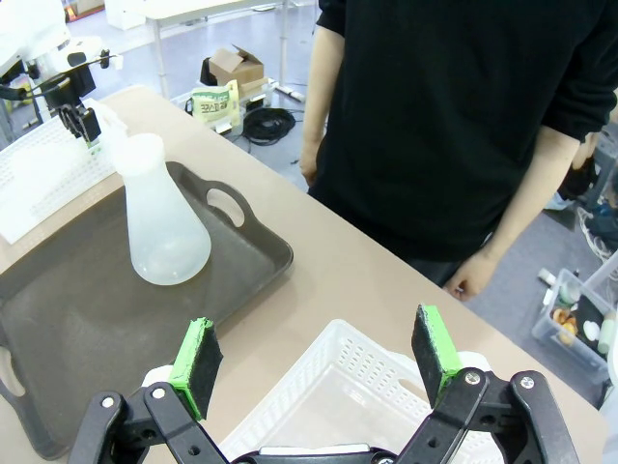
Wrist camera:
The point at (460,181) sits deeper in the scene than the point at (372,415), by 10.6 centimetres.
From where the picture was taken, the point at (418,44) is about 34.2 centimetres away.
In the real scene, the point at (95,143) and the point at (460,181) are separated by 57.2 centimetres, point to point.
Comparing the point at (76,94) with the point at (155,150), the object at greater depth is the point at (76,94).
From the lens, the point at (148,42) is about 330.0 centimetres away.
